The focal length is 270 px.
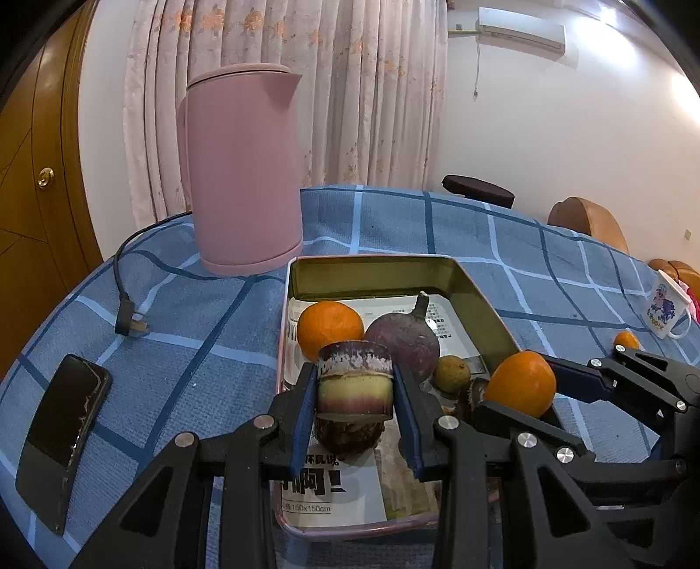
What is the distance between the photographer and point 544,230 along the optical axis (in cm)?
36.7

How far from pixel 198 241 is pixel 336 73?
1.24m

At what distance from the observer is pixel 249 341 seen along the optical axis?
0.666 ft

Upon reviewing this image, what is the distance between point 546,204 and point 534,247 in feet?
7.67

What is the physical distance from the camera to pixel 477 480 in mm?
51

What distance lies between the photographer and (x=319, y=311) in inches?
7.02

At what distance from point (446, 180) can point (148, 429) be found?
88.06 inches

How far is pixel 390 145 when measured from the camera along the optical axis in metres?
1.55

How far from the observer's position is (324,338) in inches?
6.59

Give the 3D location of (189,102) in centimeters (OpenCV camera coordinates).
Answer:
(-16.2, -19.7, 17.4)

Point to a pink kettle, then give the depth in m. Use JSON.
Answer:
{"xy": [243, 175], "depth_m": 0.227}

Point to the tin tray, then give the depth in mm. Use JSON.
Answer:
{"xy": [372, 272], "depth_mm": 240}

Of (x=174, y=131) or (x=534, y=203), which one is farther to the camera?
(x=534, y=203)

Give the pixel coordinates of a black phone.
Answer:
(61, 438)

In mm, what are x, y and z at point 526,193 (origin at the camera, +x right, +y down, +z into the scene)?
(1633, -1016, 2001)

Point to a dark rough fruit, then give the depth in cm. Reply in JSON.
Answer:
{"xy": [346, 433], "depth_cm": 12.8}

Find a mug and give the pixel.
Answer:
(663, 304)

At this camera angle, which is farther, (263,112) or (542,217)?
(542,217)

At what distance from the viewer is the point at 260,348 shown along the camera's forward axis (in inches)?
7.81

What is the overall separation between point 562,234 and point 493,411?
45.7cm

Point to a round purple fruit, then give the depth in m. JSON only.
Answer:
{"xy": [405, 342], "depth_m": 0.154}

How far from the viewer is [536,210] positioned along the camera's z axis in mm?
2013

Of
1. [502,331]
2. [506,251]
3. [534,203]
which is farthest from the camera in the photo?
[534,203]
